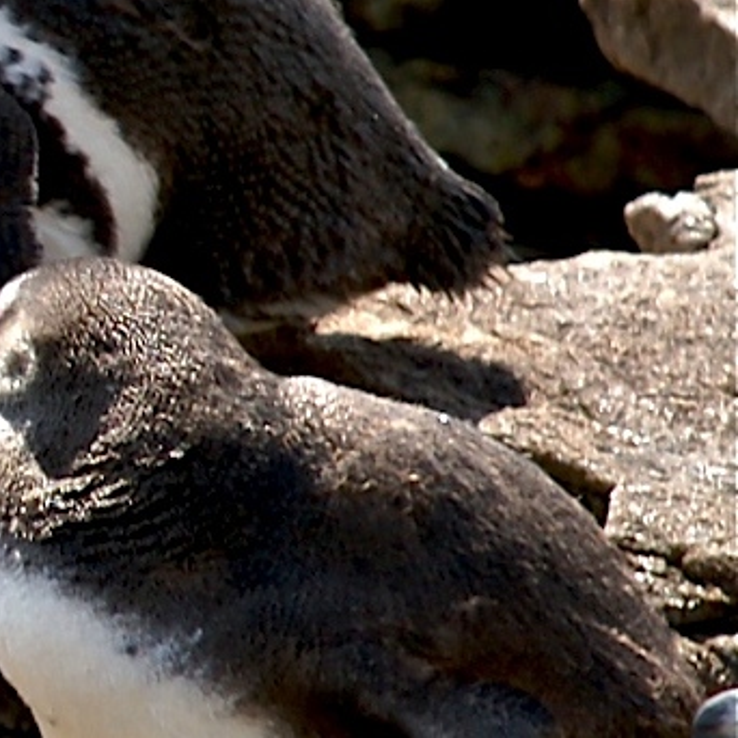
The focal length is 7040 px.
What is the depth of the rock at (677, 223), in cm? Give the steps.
Edge pixels: (625, 225), (717, 221)
True span ≈ 16.3 cm
Apparent span = sqrt((717 - 625)^2 + (225 - 221)^2) = 92 px
Depth = focal length * true span / apparent span = 7040 * 16.3 / 92 = 1247.3 cm
